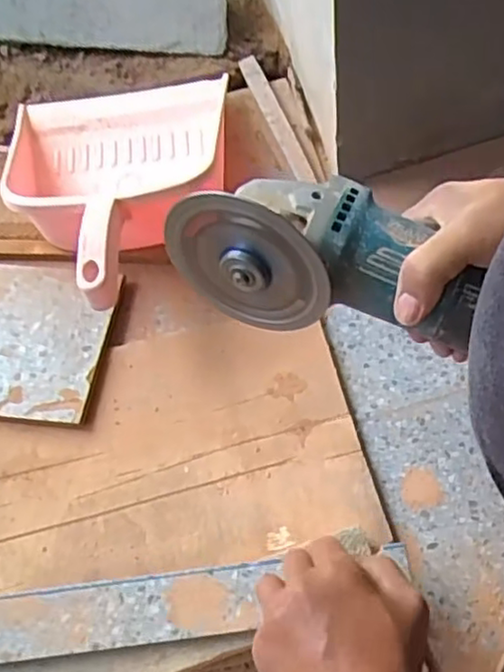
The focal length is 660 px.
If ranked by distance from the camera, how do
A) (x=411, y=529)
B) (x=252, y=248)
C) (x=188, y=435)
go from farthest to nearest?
(x=188, y=435) > (x=411, y=529) > (x=252, y=248)

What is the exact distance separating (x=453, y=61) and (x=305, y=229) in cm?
34.3

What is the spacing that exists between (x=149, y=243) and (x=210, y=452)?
21.8cm

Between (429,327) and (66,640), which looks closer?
(429,327)

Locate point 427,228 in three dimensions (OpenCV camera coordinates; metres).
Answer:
(0.109, -0.064, 0.412)

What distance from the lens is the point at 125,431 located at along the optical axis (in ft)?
1.975

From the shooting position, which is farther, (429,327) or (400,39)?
(400,39)

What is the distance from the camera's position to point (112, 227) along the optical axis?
2.009ft

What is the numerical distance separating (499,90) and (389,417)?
0.344 m

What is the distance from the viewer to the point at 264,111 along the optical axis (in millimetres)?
757

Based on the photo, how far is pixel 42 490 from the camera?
0.587 metres

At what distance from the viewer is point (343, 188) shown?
416mm

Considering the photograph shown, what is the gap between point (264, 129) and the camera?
74.7 centimetres

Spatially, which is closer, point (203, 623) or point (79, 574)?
point (203, 623)

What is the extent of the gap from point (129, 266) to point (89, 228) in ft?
0.369

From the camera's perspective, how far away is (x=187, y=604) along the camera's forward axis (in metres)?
0.467

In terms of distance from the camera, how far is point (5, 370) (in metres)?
0.640

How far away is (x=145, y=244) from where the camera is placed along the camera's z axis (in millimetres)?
675

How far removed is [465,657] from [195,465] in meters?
0.273

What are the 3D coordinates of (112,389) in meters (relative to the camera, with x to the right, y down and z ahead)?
(-0.123, 0.053, 0.623)

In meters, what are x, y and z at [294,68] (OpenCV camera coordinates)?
(0.051, -0.282, 0.775)

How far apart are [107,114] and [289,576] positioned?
0.567 meters

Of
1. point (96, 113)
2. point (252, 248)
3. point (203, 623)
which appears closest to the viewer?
point (252, 248)
